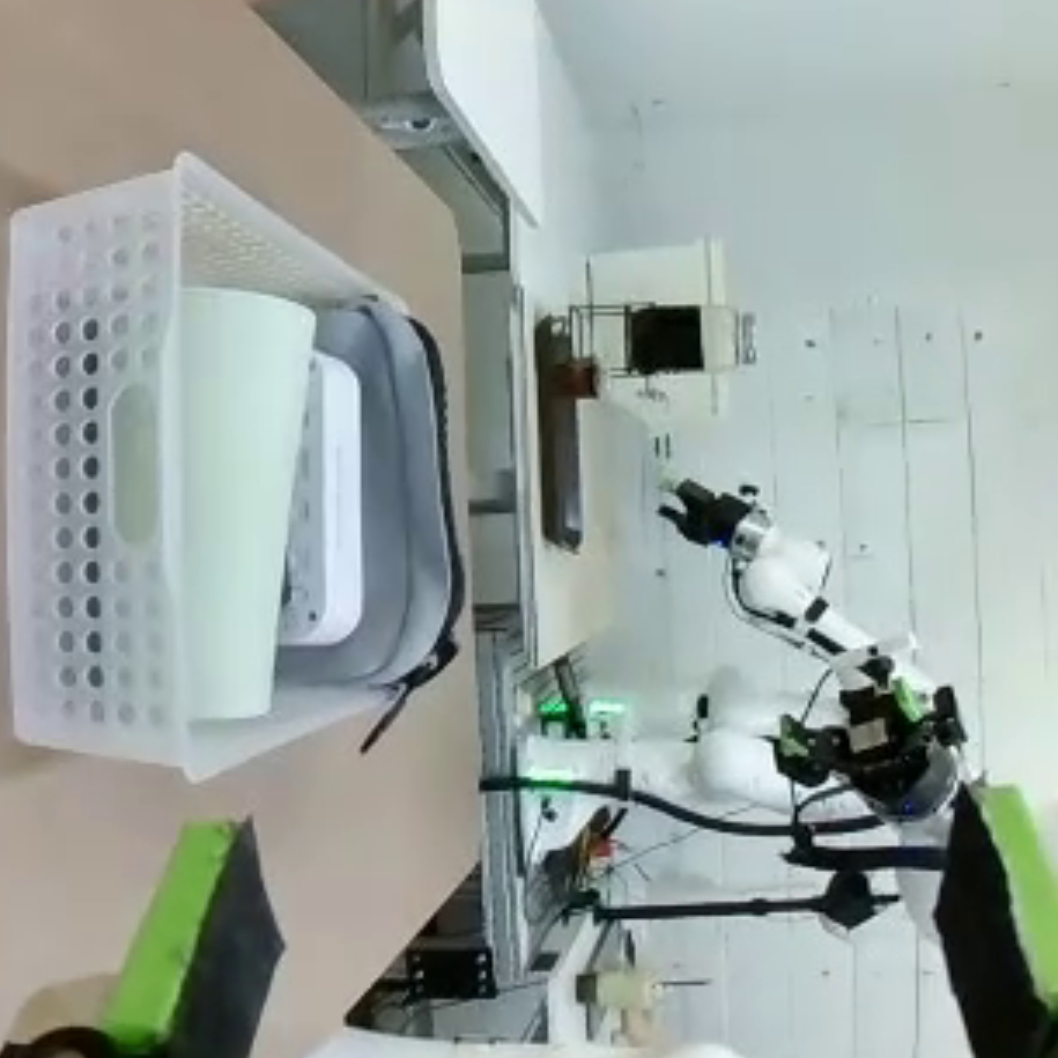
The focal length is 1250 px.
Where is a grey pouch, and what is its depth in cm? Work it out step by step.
Position in the image: (397, 643)
Edges: (364, 685), (407, 316)
Size in the image = √((407 - 364)² + (685 - 316)²) = 371 px
True size ≈ 18.4 cm
Depth = focal length · true size / size in the image = 1250 · 18.4 / 371 = 62.0 cm
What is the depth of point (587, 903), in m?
2.552
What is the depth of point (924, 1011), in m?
3.572
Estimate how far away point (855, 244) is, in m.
3.624
